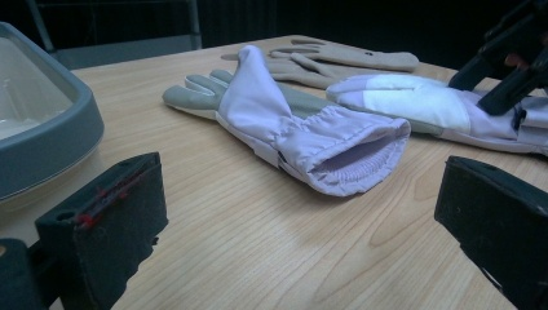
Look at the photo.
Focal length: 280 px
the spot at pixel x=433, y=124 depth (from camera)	25.6 cm
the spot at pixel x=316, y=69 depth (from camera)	39.4 cm
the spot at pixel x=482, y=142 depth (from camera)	25.3 cm
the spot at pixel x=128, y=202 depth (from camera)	7.0 cm
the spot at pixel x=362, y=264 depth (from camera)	15.1 cm
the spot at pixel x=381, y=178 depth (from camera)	21.0 cm
